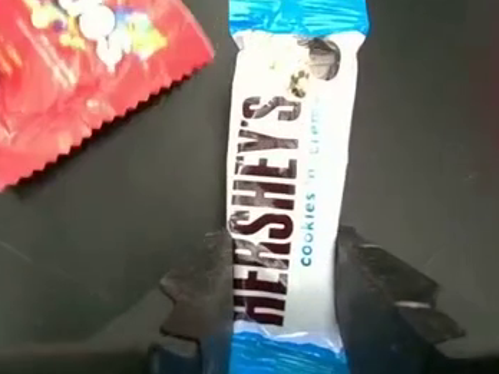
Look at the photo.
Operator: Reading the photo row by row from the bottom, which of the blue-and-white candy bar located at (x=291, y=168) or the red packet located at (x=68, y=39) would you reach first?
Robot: The blue-and-white candy bar.
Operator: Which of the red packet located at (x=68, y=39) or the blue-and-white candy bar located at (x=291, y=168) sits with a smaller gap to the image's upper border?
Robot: The red packet.
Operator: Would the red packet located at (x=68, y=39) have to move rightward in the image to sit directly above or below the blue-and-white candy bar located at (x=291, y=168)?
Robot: Yes.
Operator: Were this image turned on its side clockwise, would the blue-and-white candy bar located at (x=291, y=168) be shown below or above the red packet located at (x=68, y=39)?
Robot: Below.
